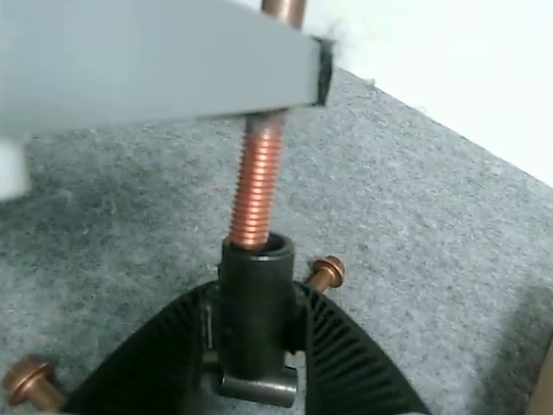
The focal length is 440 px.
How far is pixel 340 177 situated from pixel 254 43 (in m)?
0.275

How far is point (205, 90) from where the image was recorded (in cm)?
6.9

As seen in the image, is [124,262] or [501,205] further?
[501,205]

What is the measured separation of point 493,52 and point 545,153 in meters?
0.105

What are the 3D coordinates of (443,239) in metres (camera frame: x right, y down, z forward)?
(0.122, 0.023, 0.322)

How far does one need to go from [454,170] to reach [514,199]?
55 mm

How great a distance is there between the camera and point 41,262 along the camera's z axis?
22.9 cm

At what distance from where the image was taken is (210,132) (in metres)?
0.350

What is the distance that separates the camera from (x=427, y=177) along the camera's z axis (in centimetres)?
37.9

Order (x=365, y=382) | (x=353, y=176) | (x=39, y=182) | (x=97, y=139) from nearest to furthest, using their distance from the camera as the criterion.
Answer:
(x=365, y=382), (x=39, y=182), (x=97, y=139), (x=353, y=176)

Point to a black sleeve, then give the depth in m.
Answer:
[255,264], 0.105 m

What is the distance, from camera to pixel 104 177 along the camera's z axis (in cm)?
28.5

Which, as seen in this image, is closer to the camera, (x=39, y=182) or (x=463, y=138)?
(x=39, y=182)

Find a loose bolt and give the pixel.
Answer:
(325, 270)

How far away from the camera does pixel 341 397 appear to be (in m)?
0.083

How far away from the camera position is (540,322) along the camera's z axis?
0.284 m

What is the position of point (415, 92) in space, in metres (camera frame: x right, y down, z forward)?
(0.145, -0.120, 0.462)

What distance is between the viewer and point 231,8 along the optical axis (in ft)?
0.233
